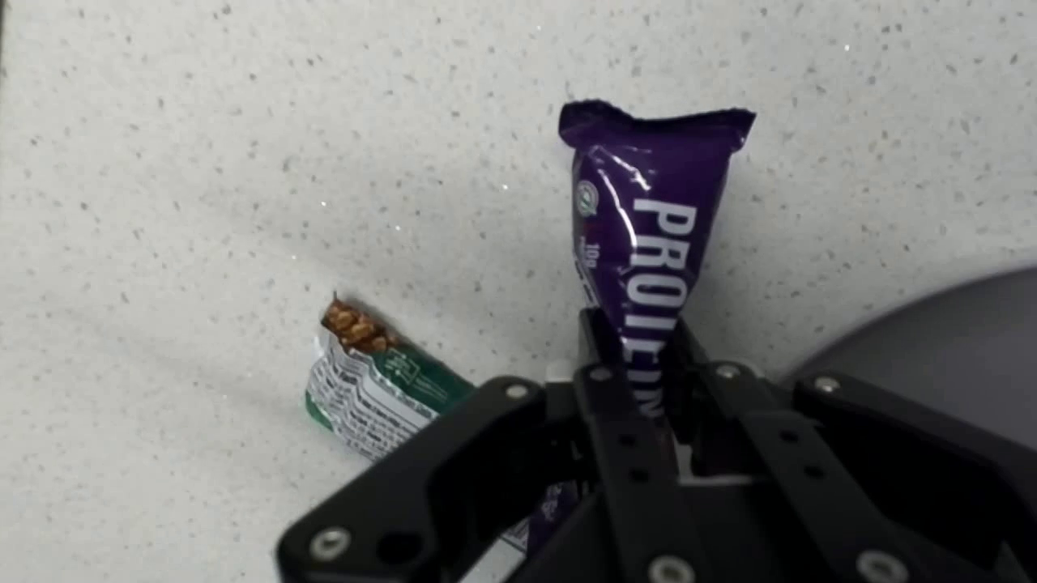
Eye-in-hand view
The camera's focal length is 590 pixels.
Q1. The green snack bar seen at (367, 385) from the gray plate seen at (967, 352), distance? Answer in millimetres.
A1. 210 mm

